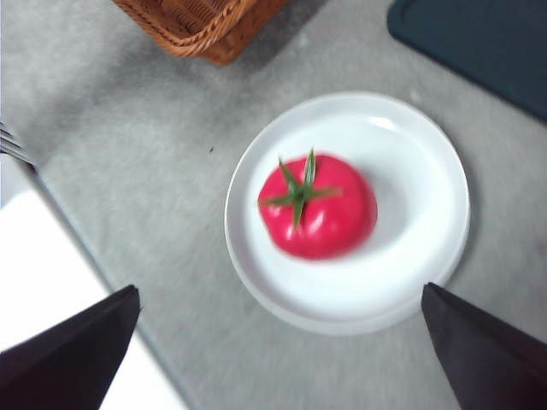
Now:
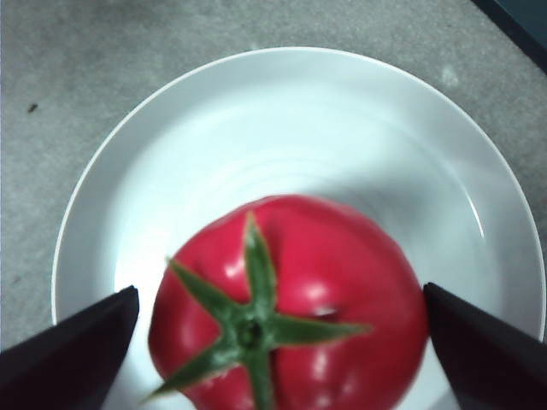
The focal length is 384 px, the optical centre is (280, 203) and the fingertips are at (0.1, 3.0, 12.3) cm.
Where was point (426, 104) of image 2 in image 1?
[399, 113]
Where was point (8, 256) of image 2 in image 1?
[203, 216]
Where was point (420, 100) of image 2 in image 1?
[396, 111]
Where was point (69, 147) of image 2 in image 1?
[228, 164]
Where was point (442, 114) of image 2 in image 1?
[407, 116]
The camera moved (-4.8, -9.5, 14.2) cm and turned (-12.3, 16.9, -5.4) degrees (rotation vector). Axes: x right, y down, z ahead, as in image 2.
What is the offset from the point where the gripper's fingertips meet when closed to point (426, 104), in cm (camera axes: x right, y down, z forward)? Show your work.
Match in image 1: (399, 113)
Lens distortion: small
Corrected for the turn = (399, 113) rotated by (12.3, -16.9, 5.4) degrees = (298, 34)
Shift in x = 298 - 426 = -128 px
Pixels from centre = 298 - 280 = 18 px
Depth = (focal length · move right - pixels from centre · move ahead) / shift = (384 · (-4.8) - 18 · 14.2) / (-128) = (-1843.2 - 255.6) / (-128) = -2098.8 / (-128) = 16.4 cm
Right of the camera = (x - centre x) · depth / focal length = (426 - 280) · 16.4 / 384 = 6.2 cm
Down from the camera = (y - centre y) · depth / focal length = (104 - 203) · 16.4 / 384 = -4.2 cm
Offset = (right, down, depth) - fingertips = (6.2, -4.2, 16.4) - (0.1, 3.0, 12.3) = (6.1, -7.2, 4.1) cm
Would the fingertips close on that exact spot? no
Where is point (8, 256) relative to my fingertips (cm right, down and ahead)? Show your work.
Match in image 1: (203, 216)
Lens distortion: small
Corrected for the turn = (203, 216) rotated by (12.3, -16.9, 5.4) degrees = (74, 115)
Shift in y = 115 - 256 = -141 px
Pixels from centre = 115 - 203 = -88 px
Depth = (focal length · move down - pixels from centre · move ahead) / shift = (384 · (-9.5) - (-88) · 14.2) / (-141) = (-3648 - (-1249.6)) / (-141) = -2398.4 / (-141) = 17.0 cm
Right of the camera = (x - centre x) · depth / focal length = (8 - 280) · 17.0 / 384 = -12.0 cm
Down from the camera = (y - centre y) · depth / focal length = (256 - 203) · 17.0 / 384 = 2.3 cm
Offset = (right, down, depth) - fingertips = (-12.0, 2.3, 17.0) - (0.1, 3.0, 12.3) = (-12.1, -0.7, 4.7) cm
Would the fingertips close on that exact spot? no
